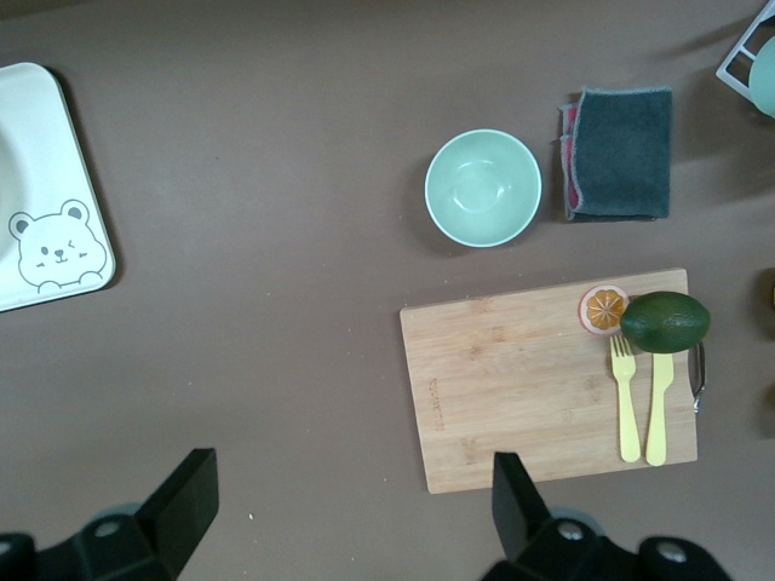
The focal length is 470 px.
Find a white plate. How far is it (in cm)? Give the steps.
Location: (55, 247)
Edges: (57, 82), (57, 298)
Size in pixels = 298 - 82 = 216 px
True size: about 25.6 cm
Depth = focal length * true size / size in pixels = 470 * 25.6 / 216 = 55.7 cm
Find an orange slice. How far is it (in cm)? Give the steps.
Location: (601, 309)
Edges: (593, 332), (611, 286)
Size in pixels = sqrt((611 - 593)^2 + (332 - 286)^2) = 49 px
True size: about 5.6 cm
Depth = focal length * true size / size in pixels = 470 * 5.6 / 49 = 53.7 cm
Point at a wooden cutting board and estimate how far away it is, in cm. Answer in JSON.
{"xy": [510, 375], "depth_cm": 55.6}
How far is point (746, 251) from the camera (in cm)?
53.0
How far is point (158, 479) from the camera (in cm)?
61.7
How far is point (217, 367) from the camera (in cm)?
58.8
